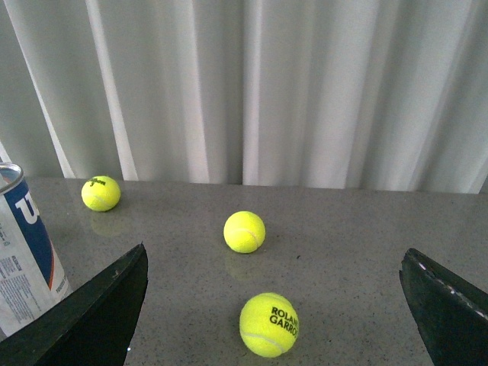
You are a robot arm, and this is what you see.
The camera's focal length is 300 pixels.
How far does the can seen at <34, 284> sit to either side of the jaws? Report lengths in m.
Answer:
0.215 m to the left
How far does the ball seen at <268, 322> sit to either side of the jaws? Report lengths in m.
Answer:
0.018 m to the right
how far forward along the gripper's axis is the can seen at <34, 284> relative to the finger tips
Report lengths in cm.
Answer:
13.2 cm
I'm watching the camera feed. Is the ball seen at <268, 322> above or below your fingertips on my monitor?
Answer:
below
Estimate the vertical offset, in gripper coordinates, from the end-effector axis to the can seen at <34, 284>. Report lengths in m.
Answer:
0.162 m down
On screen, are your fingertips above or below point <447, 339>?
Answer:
above
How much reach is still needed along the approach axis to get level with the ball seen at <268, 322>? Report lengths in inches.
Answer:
5.1 in
